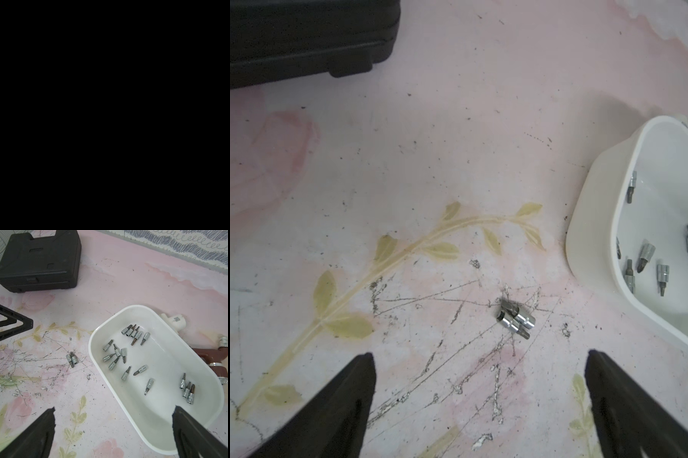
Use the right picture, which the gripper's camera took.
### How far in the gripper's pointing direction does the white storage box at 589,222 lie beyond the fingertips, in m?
0.131

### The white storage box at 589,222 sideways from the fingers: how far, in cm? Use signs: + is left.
-9.2

